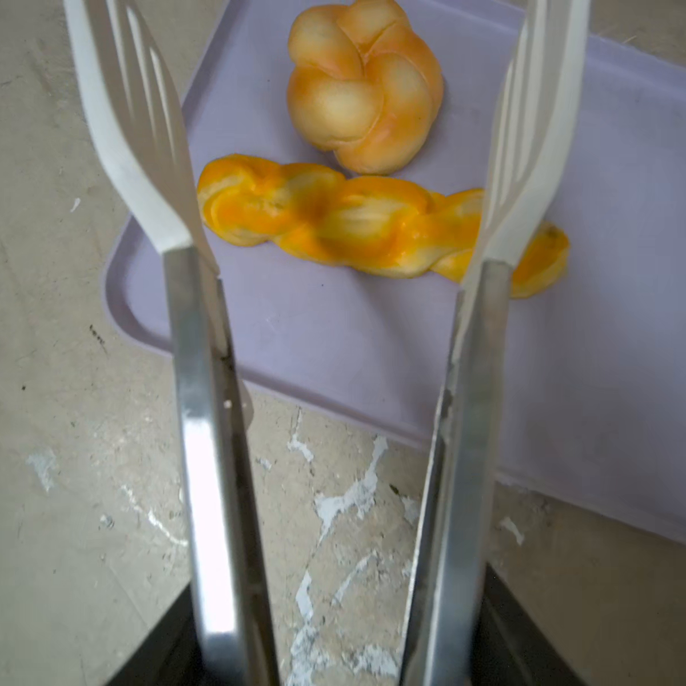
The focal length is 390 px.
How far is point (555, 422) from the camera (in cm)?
21.5
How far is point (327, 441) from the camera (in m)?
0.208
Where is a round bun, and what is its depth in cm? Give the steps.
Location: (365, 89)
Edges: (288, 87), (442, 87)
Size in the image = 442 − 288 = 154 px
Physical size ≈ 8.6 cm
Distance from the camera = focal length × physical size ÷ size in the image = 390 × 8.6 ÷ 154 = 21.8 cm
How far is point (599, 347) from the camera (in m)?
0.223
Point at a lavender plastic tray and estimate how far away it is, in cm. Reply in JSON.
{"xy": [654, 353], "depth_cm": 22.5}
